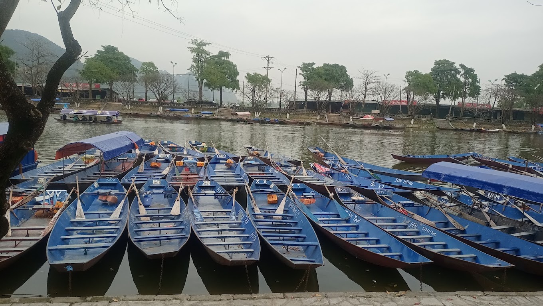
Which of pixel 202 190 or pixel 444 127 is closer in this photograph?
pixel 202 190

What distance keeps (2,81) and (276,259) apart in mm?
6849

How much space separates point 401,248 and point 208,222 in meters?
5.19

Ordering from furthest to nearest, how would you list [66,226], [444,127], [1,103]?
[444,127], [66,226], [1,103]

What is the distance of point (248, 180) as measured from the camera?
47.5 ft

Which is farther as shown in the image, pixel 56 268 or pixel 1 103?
pixel 56 268

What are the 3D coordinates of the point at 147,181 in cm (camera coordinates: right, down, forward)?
(-481, 111, 1252)

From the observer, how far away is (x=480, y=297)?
6.29 m

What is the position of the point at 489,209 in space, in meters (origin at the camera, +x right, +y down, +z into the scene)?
(7.75, 2.01, 11.47)

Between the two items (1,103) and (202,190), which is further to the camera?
(202,190)

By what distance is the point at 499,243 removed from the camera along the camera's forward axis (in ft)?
29.2

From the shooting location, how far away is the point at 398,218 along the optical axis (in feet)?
34.1

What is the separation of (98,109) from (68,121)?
1560 cm

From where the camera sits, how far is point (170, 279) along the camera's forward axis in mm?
7801

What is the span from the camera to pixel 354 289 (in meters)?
7.87

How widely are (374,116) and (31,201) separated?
5835 centimetres

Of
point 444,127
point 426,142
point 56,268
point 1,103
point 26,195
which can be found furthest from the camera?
point 444,127

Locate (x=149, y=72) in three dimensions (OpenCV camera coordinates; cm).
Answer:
(-2538, -1692, 6738)

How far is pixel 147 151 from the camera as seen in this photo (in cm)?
2023

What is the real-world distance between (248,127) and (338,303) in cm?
4255

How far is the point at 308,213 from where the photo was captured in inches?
420

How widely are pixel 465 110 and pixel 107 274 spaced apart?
74.7m

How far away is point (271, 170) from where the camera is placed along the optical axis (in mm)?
16469
